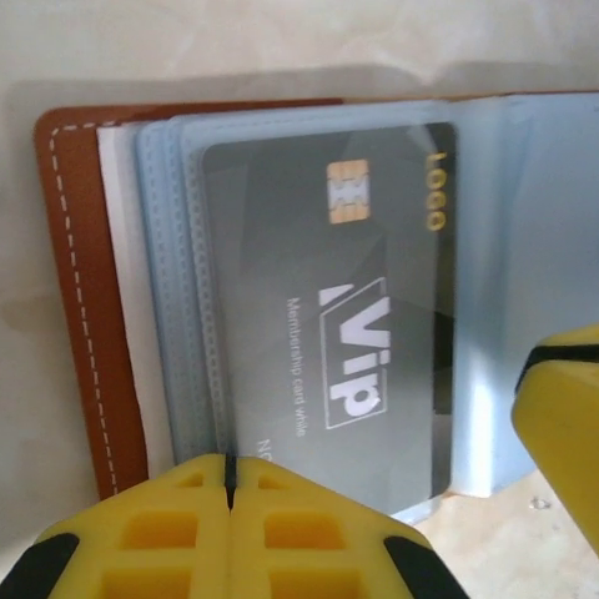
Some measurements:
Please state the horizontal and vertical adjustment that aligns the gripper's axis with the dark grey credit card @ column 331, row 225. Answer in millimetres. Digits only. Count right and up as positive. (18, 45)
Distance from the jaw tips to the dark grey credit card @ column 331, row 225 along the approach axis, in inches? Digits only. 0.7
